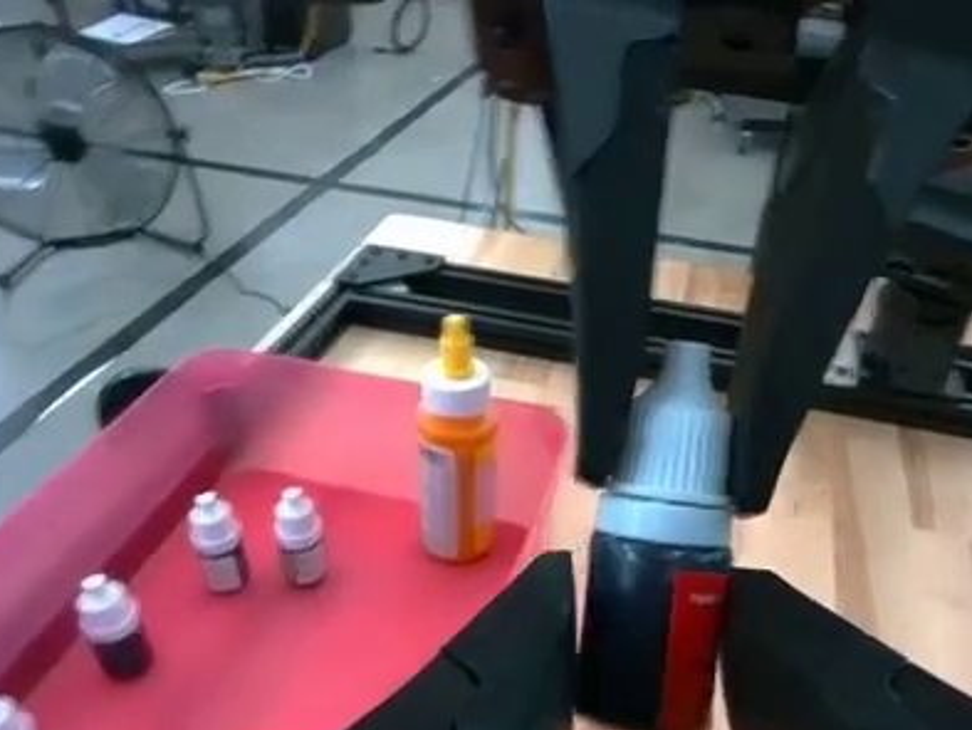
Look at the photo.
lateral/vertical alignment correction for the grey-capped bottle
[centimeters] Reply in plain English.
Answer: 0.1cm to the left and 1.1cm up to line up with the grey-capped bottle.
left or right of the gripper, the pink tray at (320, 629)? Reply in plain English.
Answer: Left, that's it.
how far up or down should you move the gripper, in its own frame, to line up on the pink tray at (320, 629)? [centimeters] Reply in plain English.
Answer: The up/down move of the end effector in its own frame that lines it up with the pink tray at (320, 629) is 13.3cm down.
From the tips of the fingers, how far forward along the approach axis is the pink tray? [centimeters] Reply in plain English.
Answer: Estimated 19.9cm.
